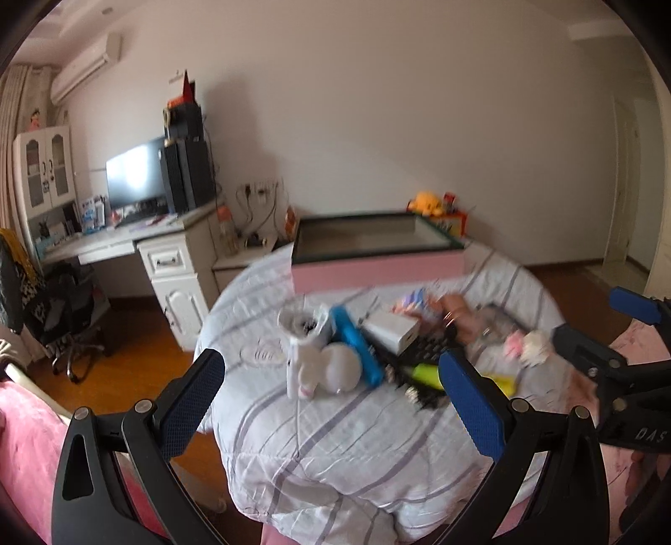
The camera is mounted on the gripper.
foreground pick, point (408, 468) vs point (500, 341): Point (408, 468)
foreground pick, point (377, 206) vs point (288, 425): Point (288, 425)
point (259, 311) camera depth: 13.4 inches
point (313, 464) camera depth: 6.5 inches
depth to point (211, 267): 47.2 inches
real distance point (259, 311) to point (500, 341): 12.2 inches
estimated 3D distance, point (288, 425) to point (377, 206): 55.7 inches
